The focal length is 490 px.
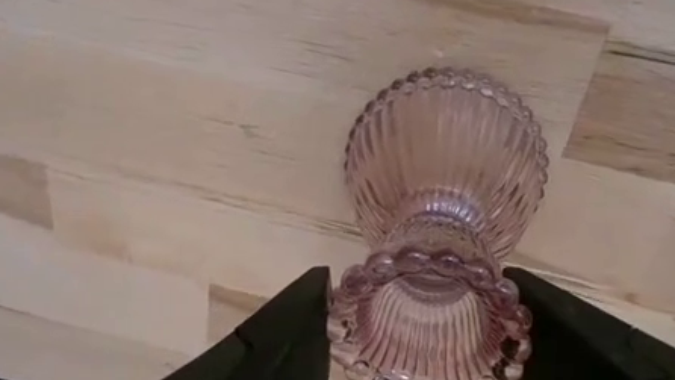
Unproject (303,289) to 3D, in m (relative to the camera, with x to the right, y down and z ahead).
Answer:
(-0.006, 0.019, 0.093)

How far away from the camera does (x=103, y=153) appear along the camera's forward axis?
196mm

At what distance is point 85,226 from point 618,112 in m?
0.208

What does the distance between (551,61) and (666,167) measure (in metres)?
0.054

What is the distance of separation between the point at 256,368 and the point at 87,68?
158 mm

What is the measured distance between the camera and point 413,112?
0.154 metres

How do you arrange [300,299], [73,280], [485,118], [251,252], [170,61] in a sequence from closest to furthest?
[300,299] → [485,118] → [170,61] → [251,252] → [73,280]

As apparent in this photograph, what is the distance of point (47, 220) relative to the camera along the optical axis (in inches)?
8.49

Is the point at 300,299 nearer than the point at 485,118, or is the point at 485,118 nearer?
the point at 300,299

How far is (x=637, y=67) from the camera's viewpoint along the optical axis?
0.476 feet

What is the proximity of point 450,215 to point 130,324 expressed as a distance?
7.04 inches

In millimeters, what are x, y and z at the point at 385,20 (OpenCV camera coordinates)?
(15, -53, 155)

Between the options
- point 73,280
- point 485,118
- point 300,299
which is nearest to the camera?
point 300,299

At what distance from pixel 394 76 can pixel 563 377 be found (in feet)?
0.368

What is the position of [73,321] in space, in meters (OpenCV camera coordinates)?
(-0.122, 0.062, 0.237)

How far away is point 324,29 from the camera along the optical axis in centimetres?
16.1

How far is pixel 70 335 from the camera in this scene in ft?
0.791

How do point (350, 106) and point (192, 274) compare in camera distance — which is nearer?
point (350, 106)

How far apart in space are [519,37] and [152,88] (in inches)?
4.99

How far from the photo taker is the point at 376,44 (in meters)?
0.159

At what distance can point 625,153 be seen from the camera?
0.156 m

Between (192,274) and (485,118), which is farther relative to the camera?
(192,274)

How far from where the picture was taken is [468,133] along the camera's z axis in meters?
0.147
